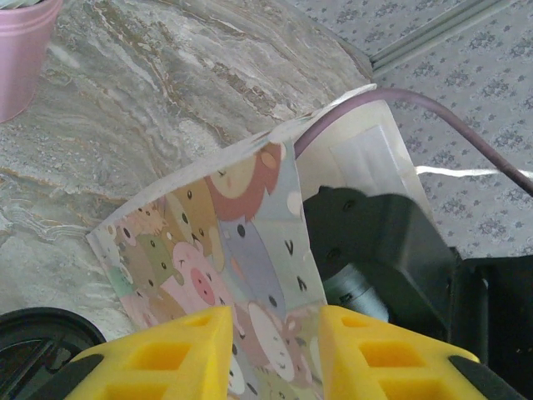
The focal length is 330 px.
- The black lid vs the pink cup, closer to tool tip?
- the black lid
